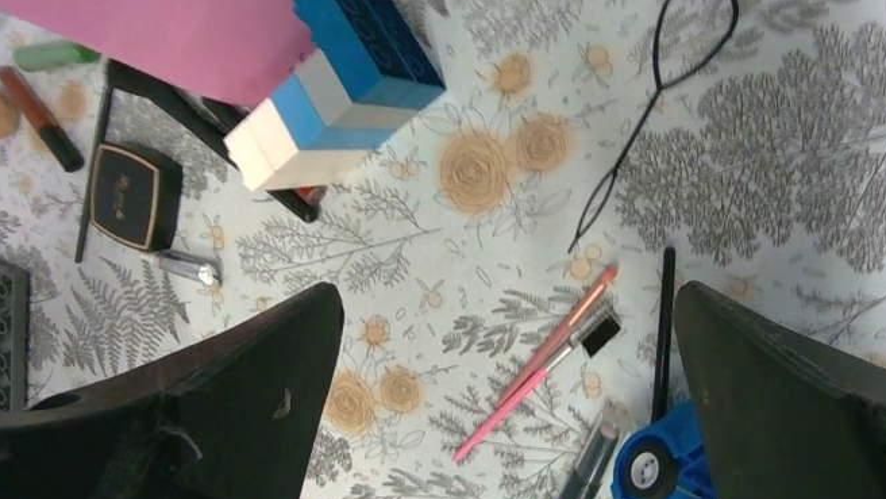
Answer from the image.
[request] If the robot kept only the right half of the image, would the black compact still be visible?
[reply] No
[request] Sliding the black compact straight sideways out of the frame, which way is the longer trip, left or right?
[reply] Right
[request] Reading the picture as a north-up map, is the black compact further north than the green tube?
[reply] No
